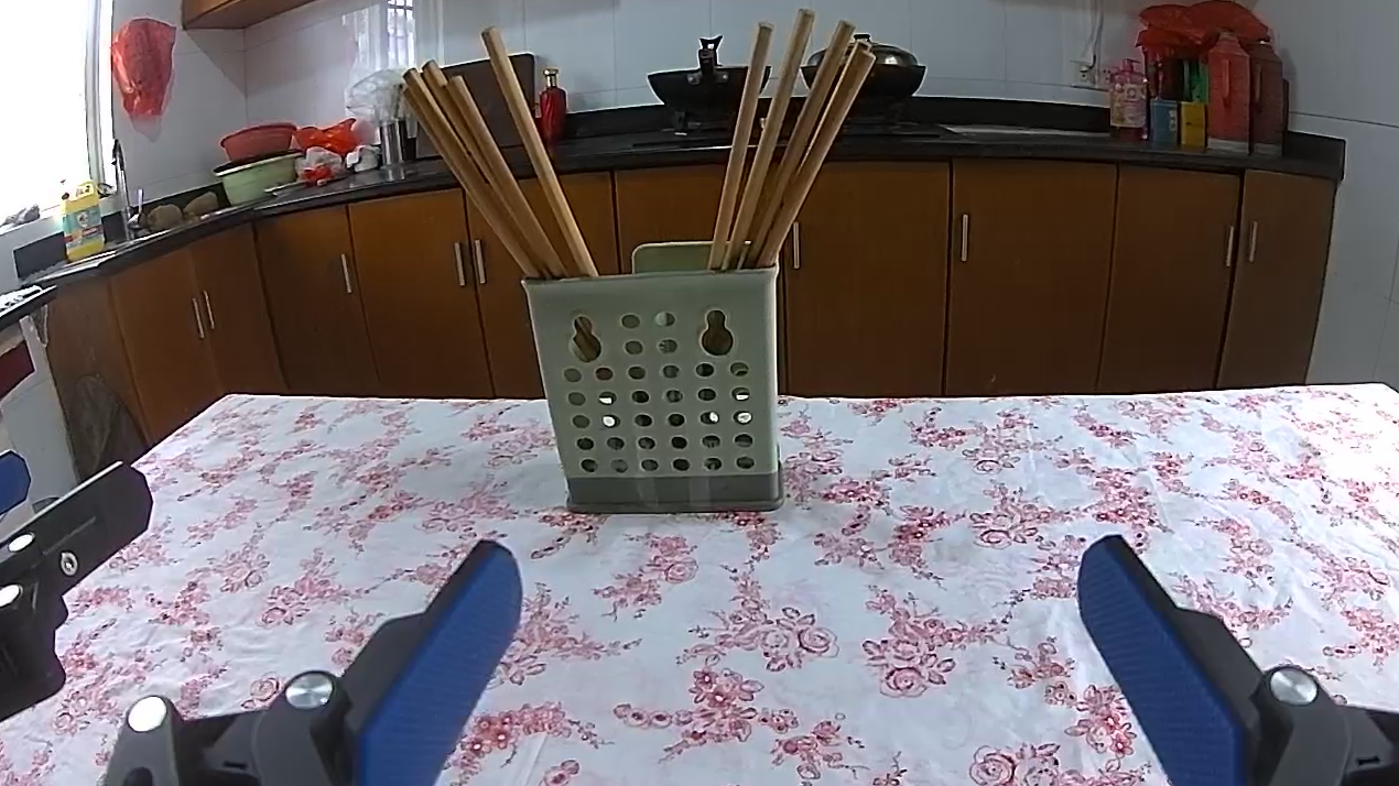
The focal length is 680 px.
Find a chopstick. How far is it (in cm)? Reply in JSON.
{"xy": [734, 171], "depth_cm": 28.9}
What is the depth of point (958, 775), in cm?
20.9
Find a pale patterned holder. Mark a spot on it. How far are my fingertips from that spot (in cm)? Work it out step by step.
Where the fingertips would meet: at (807, 546), depth: about 12.9 cm
Pale patterned holder: at (660, 360), depth: about 34.4 cm
Ahead = object depth - fingertip depth = 34.4 - 12.9 = 21.5 cm
Right of the fingertips: about -7.4 cm
Down from the fingertips: about -3.6 cm
Straight-line distance = sqrt(ahead^2 + right^2 + down^2) = sqrt(21.5^2 + (-7.4)^2 + (-3.6)^2) = 23.0 cm
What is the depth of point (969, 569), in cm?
32.6
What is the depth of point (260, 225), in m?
1.423
